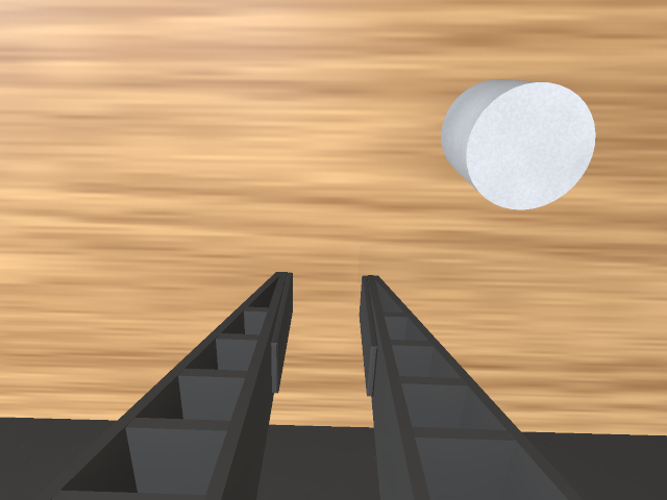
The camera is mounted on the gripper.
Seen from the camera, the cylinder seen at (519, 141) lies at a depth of 4.5 inches.
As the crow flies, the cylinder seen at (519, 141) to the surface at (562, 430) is 5.7 inches.
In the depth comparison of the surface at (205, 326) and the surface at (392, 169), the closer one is the surface at (392, 169).
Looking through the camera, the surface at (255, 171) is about 6.0 inches away.
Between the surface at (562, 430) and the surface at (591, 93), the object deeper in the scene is the surface at (562, 430).
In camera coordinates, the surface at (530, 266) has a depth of 6.5 inches.
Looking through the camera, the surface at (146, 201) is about 6.2 inches away.
